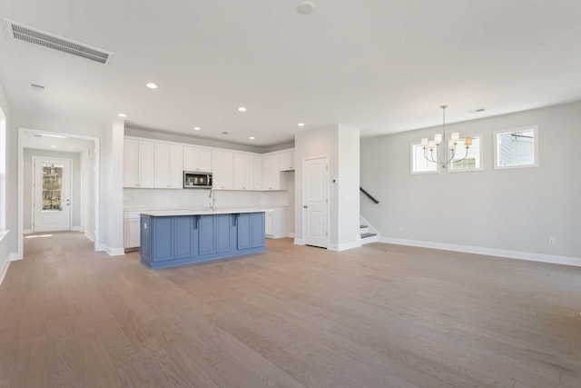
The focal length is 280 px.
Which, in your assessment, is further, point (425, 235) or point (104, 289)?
point (425, 235)

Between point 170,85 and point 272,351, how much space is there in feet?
12.3

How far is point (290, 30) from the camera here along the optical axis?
2.72m

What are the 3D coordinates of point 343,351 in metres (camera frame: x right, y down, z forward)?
(0.42, 1.24, 2.20)

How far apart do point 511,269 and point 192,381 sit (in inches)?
203

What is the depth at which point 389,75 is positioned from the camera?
3.76m

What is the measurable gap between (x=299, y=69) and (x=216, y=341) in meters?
3.16

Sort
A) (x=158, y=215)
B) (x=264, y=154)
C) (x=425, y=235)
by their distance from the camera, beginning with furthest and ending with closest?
(x=264, y=154) → (x=425, y=235) → (x=158, y=215)

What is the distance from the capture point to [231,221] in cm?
565

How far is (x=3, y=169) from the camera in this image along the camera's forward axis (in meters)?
4.36

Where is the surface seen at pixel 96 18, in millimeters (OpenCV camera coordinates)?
(-1755, -1587, 2529)

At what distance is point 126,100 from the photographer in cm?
466

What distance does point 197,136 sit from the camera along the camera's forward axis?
25.0 feet

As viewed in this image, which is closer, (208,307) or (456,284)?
(208,307)

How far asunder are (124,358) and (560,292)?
16.0ft

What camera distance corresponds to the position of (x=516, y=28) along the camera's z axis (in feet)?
8.86

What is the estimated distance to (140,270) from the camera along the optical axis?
4.57 m

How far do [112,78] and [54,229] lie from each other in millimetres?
8564

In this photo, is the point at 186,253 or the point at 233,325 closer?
the point at 233,325

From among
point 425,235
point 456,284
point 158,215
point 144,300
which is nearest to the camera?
point 144,300

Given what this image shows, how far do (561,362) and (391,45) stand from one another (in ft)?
10.3

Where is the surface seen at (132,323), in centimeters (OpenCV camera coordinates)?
(-152, 124, 268)

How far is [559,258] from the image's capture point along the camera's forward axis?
5039 millimetres
